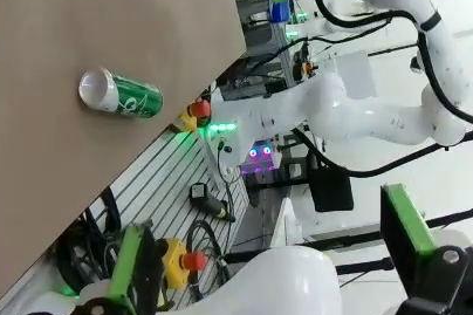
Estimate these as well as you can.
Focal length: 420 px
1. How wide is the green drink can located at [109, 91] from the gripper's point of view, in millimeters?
45
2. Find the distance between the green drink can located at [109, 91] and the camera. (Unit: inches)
19.2
